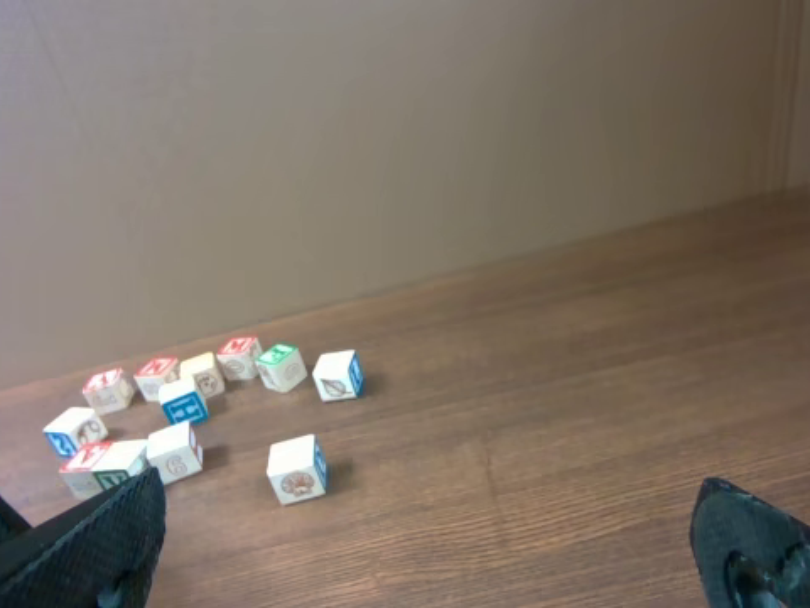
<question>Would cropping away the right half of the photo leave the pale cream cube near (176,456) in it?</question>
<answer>Yes</answer>
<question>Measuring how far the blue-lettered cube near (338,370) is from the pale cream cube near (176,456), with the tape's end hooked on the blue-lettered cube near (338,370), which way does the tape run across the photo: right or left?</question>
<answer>Left</answer>
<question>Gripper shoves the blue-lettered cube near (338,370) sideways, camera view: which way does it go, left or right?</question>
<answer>Left</answer>
